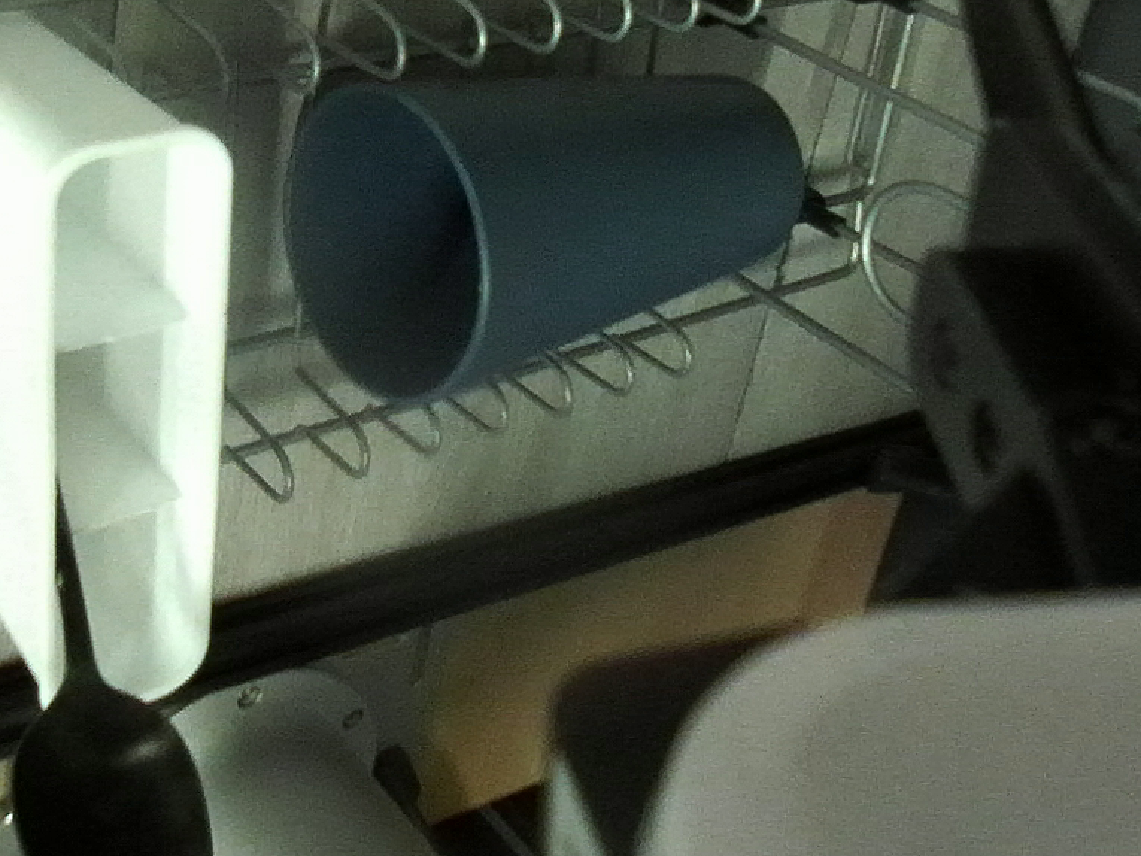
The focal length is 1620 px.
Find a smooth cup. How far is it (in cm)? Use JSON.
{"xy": [640, 202], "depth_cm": 45.5}
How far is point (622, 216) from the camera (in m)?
0.450
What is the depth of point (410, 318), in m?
0.476
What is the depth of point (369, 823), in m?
0.520
